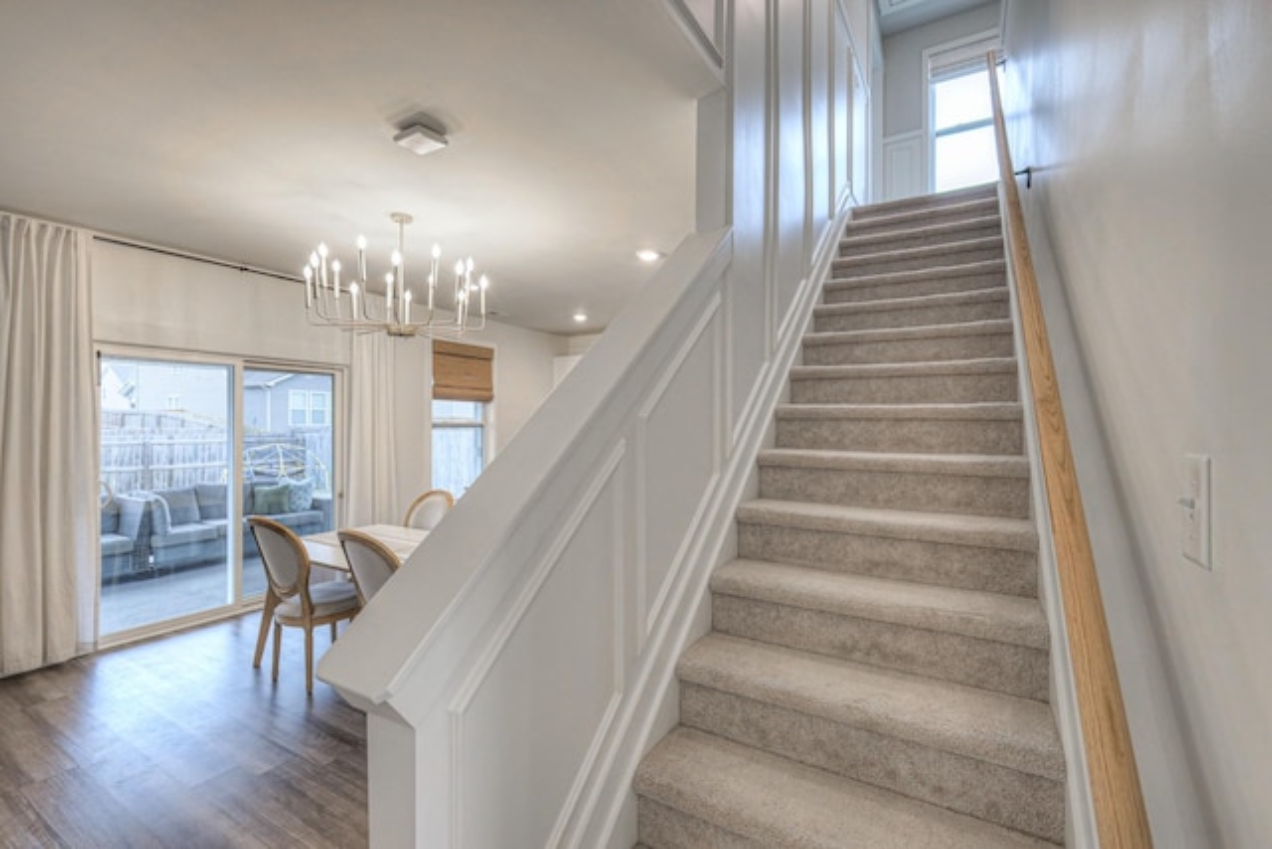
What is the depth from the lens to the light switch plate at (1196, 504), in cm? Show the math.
Edges: (1193, 453), (1195, 564)
Physical size parallel to the image plane ≈ 13.0 cm
Size in the image = √((1195 − 1193)² + (564 − 453)²) = 111 px
Focal length ≈ 600 px
Distance = focal length × physical size ÷ size in the image = 600 × 13.0 ÷ 111 = 70.3 cm
